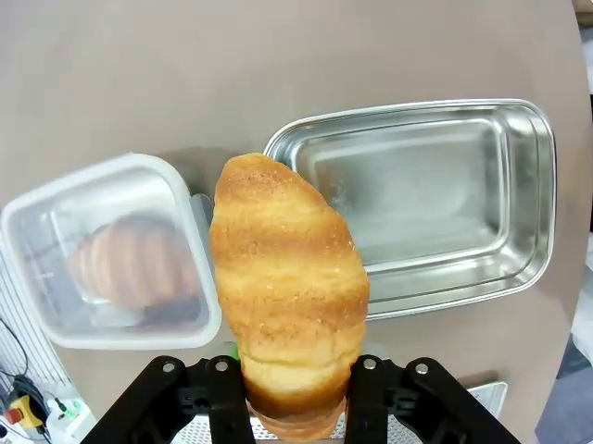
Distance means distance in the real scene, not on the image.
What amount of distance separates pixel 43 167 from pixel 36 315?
0.137 m

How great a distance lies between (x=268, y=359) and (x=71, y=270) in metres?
0.266

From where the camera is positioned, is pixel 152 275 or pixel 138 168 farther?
pixel 152 275

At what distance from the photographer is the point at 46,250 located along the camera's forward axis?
243 mm

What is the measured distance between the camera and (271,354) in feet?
0.302

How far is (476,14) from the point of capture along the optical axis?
0.187 metres

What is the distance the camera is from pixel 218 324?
208 millimetres

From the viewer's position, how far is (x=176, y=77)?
0.722ft

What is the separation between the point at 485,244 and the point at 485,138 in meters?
0.081

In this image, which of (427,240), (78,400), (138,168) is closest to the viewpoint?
(138,168)

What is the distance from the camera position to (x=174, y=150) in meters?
0.237

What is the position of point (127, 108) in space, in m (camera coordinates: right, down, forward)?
(-0.134, -0.094, 0.229)

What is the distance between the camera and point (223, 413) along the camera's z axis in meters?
0.079

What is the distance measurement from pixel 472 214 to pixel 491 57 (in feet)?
0.398

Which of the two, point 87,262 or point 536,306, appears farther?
point 536,306

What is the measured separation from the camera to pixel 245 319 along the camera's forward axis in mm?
95

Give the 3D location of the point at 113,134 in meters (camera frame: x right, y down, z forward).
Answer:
(-0.149, -0.076, 0.236)

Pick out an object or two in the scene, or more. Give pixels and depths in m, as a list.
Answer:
- covered container (46, 295): 0.236 m
